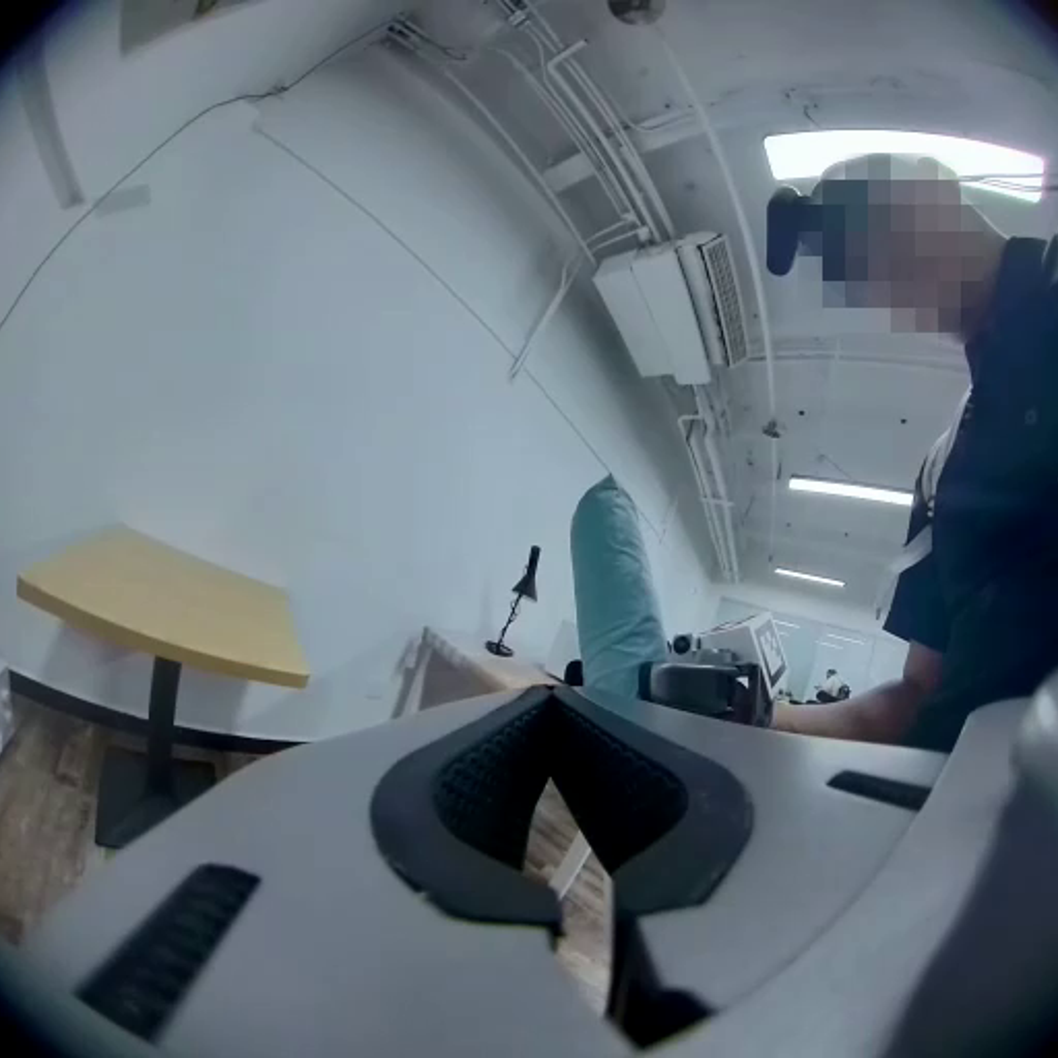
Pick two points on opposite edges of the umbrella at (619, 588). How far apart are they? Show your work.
Actual size ≈ 5.9 cm
Edges: (576, 594), (654, 584)
Size in the image = √((654 - 576)² + (594 - 584)²) = 79 px
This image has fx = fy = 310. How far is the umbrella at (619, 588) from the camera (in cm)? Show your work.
Depth = focal length · actual size / size in the image = 310 · 5.9 / 79 = 23.2 cm
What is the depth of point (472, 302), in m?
1.269
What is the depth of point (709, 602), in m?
5.961
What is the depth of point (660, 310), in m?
1.609
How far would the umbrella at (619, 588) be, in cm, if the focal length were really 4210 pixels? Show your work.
Depth = focal length · actual size / size in the image = 4210 · 5.9 / 79 = 314.4 cm
